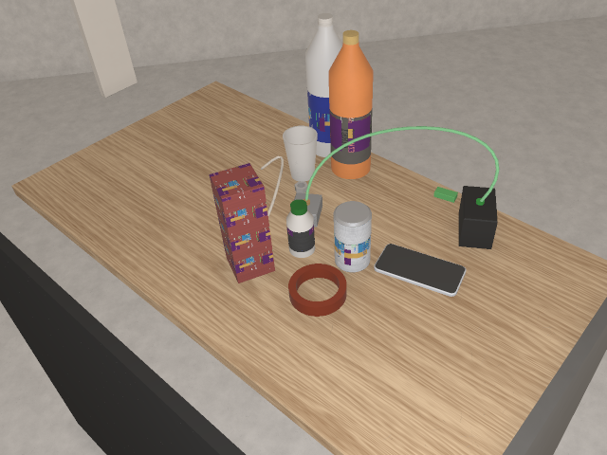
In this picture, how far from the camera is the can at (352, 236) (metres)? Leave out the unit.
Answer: 0.989
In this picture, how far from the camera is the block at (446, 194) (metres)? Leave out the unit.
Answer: 1.181
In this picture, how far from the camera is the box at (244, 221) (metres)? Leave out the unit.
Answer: 0.964
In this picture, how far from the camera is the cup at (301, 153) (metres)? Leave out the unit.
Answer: 1.199
